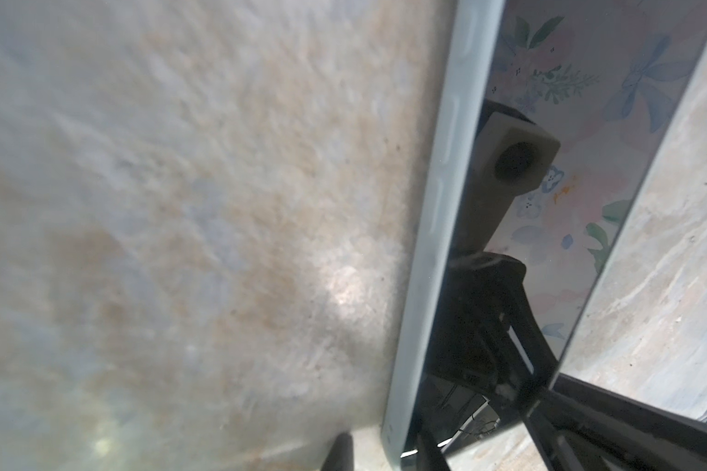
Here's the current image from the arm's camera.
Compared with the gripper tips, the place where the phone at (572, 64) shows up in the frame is higher.
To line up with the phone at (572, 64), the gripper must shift right.
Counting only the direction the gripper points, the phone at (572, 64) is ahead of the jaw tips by 2.4cm.
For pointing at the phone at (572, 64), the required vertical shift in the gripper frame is up.
